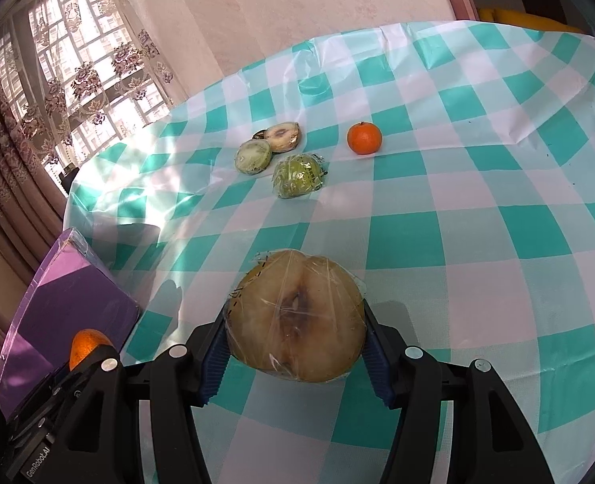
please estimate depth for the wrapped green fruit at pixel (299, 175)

It's about 25.4 cm away.

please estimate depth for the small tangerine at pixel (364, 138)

It's about 26.6 cm away.

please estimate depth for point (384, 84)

It's about 31.7 cm away.

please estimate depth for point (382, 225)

It's about 18.9 cm away.

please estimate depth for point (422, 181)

It's about 20.8 cm away.

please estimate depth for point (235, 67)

It's about 76.2 cm away.

